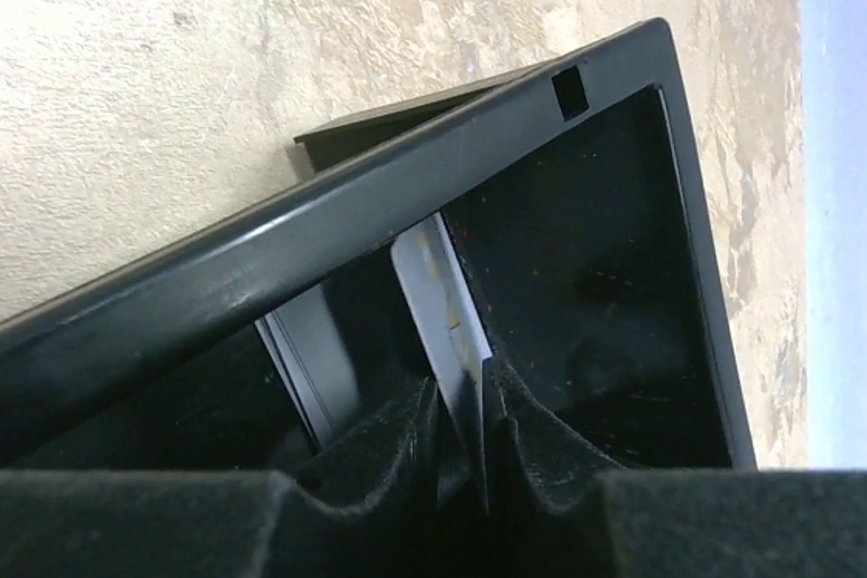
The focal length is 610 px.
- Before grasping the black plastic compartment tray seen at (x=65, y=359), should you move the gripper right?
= No.
